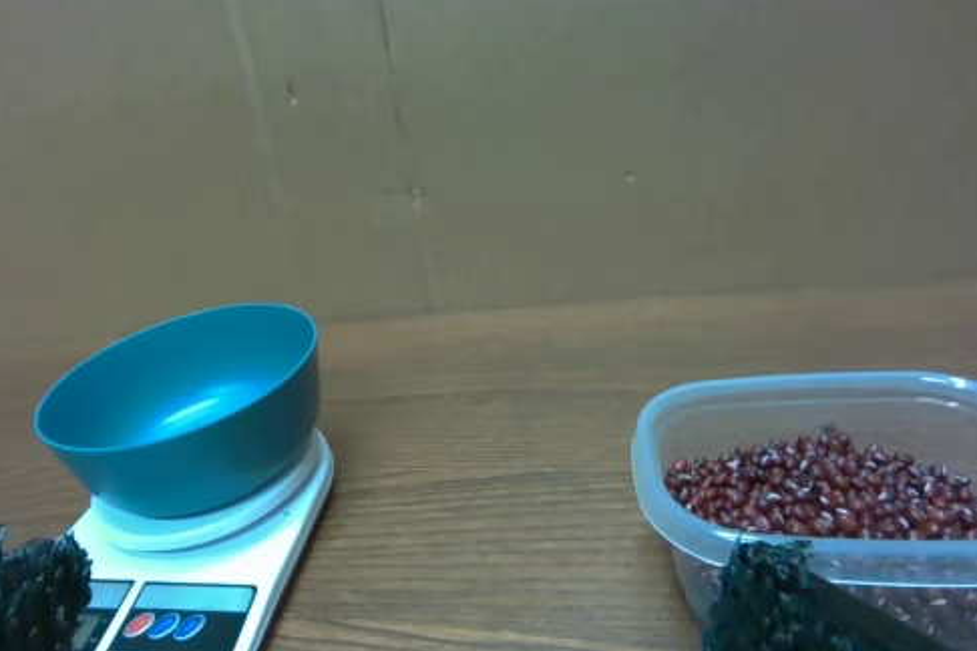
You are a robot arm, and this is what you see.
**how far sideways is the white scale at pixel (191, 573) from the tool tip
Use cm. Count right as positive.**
-11.6

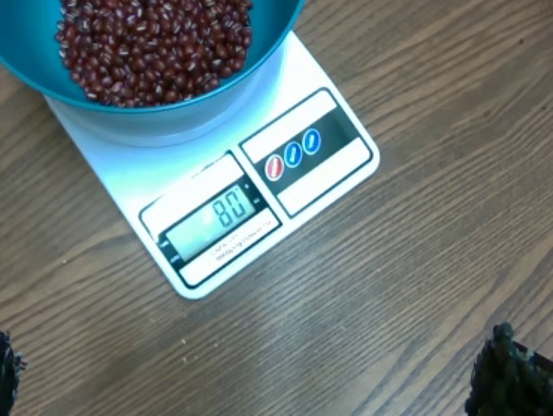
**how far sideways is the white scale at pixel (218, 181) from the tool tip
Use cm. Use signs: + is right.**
-2.0

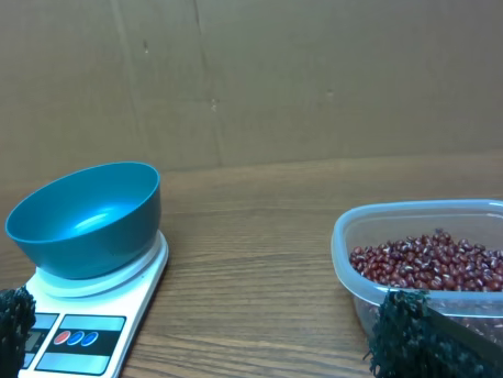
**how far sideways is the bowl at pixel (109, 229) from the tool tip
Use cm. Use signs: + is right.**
-9.2

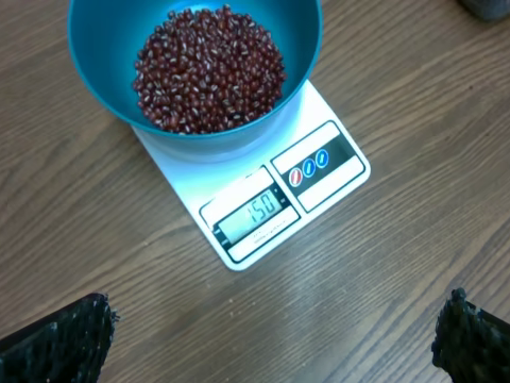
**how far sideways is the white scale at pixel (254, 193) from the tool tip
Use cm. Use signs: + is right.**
-2.2

